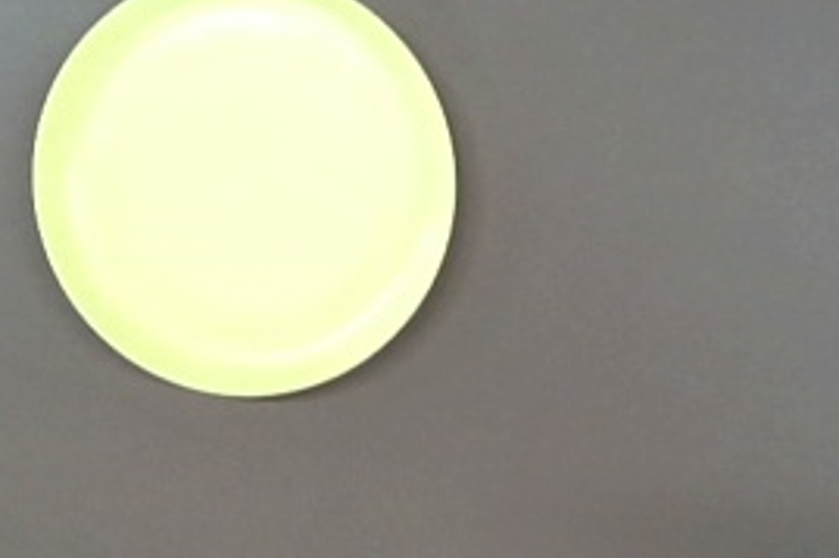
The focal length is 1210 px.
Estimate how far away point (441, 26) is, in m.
0.522
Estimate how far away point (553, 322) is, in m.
0.545
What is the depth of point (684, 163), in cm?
53.0
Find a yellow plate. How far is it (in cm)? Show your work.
Location: (241, 157)
Edges: (35, 180), (453, 180)
Size in pixels = 453 - 35 = 418 px
Real size: about 18.3 cm
Depth = focal length * real size / size in pixels = 1210 * 18.3 / 418 = 53.0 cm
